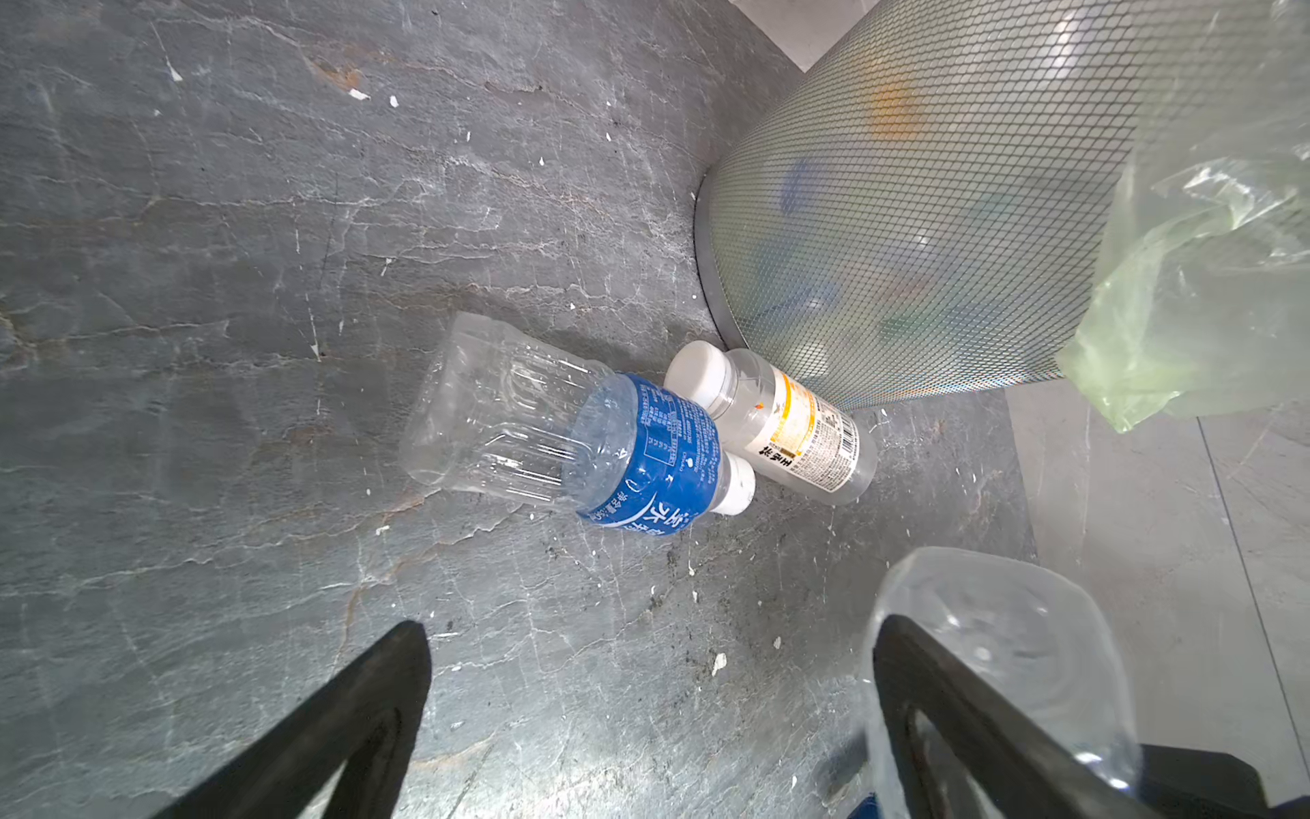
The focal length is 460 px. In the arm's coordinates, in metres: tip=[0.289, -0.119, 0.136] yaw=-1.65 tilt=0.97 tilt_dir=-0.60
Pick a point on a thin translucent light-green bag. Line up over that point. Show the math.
Thin translucent light-green bag: pixel (1194, 331)
Spot straight below the gripper: (469, 607)
Offset right in the image ≈ 0.187 m
Offset up in the image ≈ 0.089 m
Image right, in the arm's axes = (cos(yaw), sin(yaw)) = (cos(-1.65), sin(-1.65)) = (-0.079, -0.997)
Image up, in the arm's axes = (-sin(yaw), cos(yaw)) = (0.997, -0.079)
Move = offset right * image right + offset up * image up = 0.187 * (-0.079, -0.997) + 0.089 * (0.997, -0.079) = (0.074, -0.193) m
Target = tip + move = (0.289, -0.119) + (0.074, -0.193) = (0.363, -0.312) m
Distance to move = sqrt(0.074^2 + (-0.193)^2) = 0.207 m
Lined up before the move (within 0.02 m)? 0.207 >= 0.02, so no
